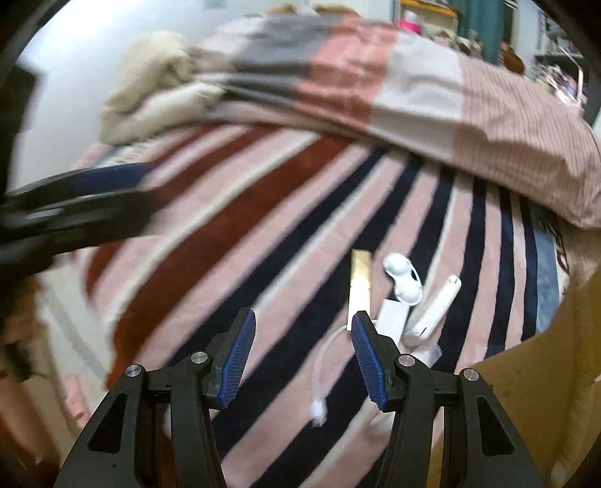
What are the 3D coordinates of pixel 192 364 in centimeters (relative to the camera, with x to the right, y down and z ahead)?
(-3.9, 3.9, 7.2)

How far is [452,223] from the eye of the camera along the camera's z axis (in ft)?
0.921

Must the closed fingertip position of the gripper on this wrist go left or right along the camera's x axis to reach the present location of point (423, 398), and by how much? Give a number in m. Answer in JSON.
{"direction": "right", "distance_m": 0.037}

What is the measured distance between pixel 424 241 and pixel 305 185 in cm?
18.2

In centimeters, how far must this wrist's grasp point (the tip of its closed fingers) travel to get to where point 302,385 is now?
9.0

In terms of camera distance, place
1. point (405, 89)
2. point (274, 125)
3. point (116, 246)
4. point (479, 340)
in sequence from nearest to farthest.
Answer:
point (479, 340) → point (116, 246) → point (405, 89) → point (274, 125)

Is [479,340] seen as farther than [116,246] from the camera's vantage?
No

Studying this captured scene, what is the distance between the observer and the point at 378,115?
1.124ft

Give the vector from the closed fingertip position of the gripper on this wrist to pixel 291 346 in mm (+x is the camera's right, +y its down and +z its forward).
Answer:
(-8, 45, 70)

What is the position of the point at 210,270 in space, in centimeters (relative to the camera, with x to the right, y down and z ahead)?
(-9.8, 1.6, 24.4)

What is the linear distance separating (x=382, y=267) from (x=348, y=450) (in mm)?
190

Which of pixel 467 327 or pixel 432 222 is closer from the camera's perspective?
pixel 467 327

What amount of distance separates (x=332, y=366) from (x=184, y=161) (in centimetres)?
41.8

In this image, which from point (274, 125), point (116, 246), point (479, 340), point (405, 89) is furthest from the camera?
point (274, 125)

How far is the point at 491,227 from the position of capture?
276 mm

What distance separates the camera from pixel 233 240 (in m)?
0.267

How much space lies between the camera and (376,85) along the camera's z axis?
0.331 metres

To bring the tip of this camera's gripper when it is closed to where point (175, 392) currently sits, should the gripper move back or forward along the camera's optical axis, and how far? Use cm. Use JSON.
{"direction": "back", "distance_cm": 7.2}

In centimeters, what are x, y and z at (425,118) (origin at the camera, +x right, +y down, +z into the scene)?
(21.4, -23.3, 29.8)

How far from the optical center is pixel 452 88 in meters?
0.261

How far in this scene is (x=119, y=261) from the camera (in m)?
0.254

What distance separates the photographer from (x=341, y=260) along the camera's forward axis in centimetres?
25.0

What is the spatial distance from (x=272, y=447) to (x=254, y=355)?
0.088m

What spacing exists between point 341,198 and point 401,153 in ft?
0.666

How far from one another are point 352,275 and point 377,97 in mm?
334

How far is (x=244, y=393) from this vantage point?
17.4cm
